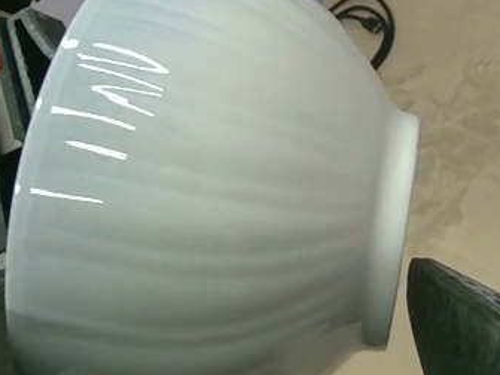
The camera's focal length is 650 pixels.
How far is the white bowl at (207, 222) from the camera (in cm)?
11.5
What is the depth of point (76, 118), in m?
0.11
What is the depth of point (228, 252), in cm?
10.6
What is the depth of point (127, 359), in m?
0.11
